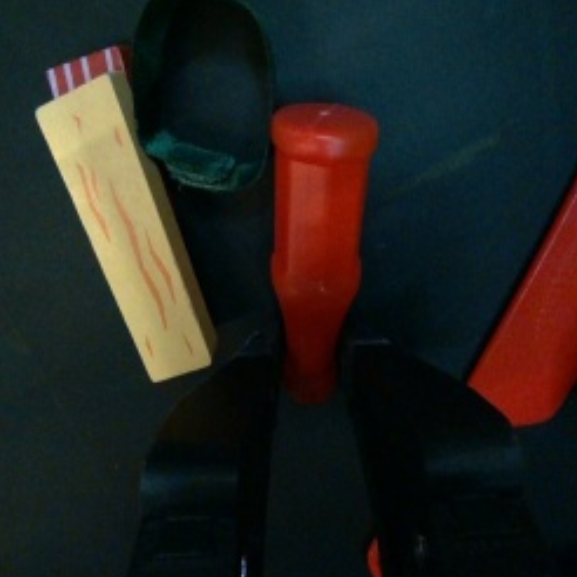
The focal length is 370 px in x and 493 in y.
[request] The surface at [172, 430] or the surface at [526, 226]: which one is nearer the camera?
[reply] The surface at [172, 430]
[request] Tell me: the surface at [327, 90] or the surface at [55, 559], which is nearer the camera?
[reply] The surface at [327, 90]
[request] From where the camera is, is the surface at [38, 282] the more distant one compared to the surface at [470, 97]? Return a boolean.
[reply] True
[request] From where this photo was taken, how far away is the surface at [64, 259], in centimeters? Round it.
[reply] 14 centimeters
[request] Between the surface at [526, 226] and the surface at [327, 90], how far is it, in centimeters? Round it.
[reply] 8 centimeters
